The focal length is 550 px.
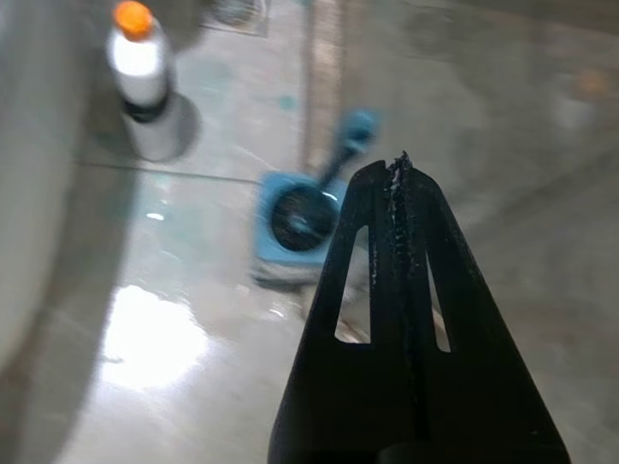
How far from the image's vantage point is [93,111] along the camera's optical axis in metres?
0.770

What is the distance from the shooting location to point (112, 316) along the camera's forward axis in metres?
0.710

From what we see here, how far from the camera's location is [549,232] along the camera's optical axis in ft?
2.666

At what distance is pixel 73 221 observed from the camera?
2.391ft

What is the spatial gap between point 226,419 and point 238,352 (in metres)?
0.084

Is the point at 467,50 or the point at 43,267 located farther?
the point at 467,50

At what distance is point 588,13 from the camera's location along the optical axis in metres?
0.883

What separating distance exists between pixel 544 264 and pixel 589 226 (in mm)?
106

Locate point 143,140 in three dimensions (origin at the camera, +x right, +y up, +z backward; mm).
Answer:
(-209, 115, -690)

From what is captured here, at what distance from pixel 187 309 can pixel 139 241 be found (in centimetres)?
11.2

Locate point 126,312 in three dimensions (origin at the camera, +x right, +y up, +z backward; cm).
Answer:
(-23.4, -10.2, -71.4)

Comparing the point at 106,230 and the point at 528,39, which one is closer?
the point at 106,230

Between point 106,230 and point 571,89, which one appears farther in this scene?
point 571,89

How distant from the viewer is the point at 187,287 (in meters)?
0.736

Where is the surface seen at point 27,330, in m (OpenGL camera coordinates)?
(-0.345, -0.120, -0.687)

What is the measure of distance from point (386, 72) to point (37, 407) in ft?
2.156

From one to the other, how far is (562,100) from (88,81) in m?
0.746

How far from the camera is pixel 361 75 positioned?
0.826 meters

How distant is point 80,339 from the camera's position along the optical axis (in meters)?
0.696

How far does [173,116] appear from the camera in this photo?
65.3 cm

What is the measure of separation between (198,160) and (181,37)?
0.202 m
